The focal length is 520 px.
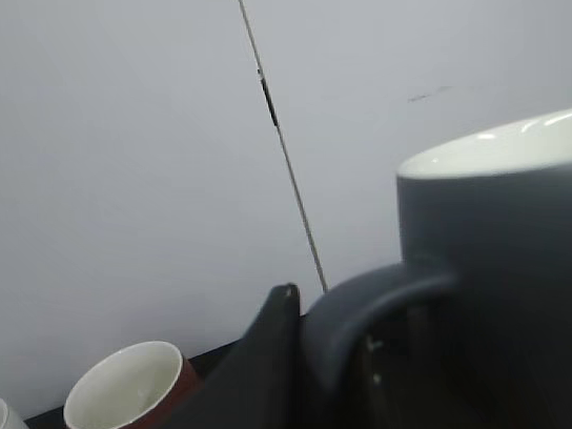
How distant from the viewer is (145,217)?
453 mm

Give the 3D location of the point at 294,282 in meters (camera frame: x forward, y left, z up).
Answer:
(0.503, -0.009, -0.065)

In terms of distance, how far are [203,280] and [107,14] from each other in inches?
9.38

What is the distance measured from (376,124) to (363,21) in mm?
90

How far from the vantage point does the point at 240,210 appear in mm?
467

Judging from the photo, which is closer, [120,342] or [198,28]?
[198,28]

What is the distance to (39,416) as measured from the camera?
1.589ft

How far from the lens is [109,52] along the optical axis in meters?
0.401

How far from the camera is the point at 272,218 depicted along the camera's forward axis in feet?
1.560

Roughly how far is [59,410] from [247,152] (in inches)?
11.20

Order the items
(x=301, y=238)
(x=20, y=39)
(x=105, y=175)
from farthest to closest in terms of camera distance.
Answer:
(x=301, y=238) > (x=105, y=175) > (x=20, y=39)

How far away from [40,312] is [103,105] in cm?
19.0

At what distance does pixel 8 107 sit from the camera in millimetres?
402

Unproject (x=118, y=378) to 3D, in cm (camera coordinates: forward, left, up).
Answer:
(38.8, 12.0, -11.7)

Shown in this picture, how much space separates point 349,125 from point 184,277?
20.3 cm

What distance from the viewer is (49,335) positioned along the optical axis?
1.553 ft

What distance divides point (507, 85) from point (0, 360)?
1.698ft

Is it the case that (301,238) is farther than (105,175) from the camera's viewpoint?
Yes

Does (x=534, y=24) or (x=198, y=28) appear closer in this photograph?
(x=198, y=28)

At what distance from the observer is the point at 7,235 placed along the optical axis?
0.436 metres

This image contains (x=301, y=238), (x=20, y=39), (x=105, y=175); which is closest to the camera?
(x=20, y=39)

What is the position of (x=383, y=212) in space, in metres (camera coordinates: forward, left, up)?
(0.496, -0.094, 0.002)

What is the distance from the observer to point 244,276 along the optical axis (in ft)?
1.609
